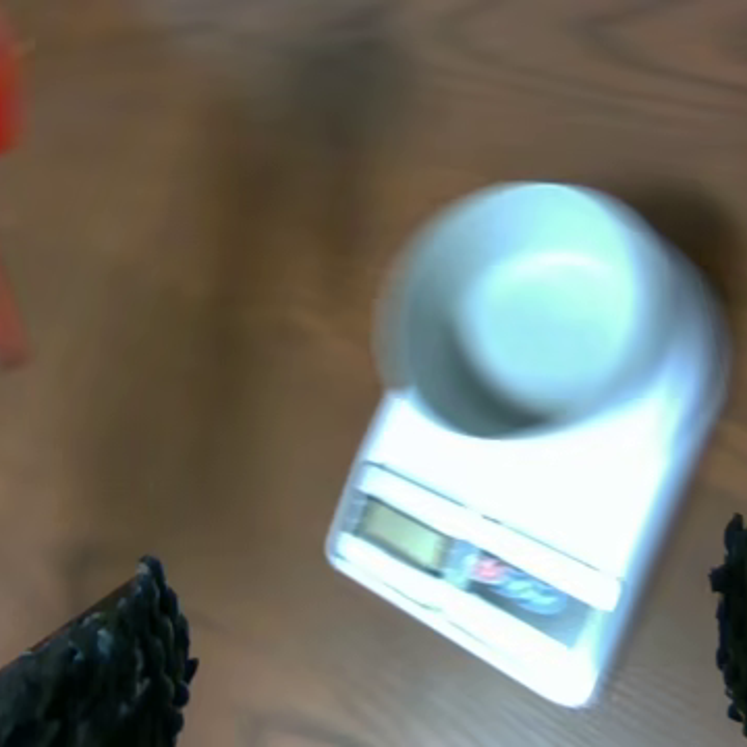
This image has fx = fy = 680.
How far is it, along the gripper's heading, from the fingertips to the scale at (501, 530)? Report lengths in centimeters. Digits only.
19.2

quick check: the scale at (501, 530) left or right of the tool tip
right

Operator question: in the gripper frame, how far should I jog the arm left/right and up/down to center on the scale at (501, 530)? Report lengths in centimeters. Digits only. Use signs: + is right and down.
[3.4, 13.4]

